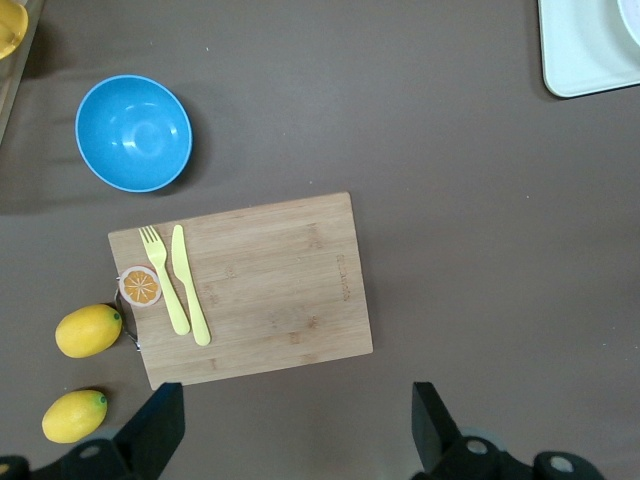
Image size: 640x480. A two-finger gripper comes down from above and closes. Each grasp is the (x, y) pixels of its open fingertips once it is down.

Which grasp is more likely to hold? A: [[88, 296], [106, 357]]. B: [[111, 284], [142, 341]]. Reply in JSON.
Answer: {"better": "A", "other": "misses"}

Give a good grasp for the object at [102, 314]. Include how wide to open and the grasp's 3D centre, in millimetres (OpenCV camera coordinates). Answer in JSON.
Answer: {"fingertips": [[69, 303], [114, 351]], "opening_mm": 87, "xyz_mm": [-314, 113, 523]}

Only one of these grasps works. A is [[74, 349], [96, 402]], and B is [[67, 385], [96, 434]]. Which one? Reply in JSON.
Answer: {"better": "B", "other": "finger_hits_object"}

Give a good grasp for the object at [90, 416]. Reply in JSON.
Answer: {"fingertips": [[53, 392], [105, 429]]}

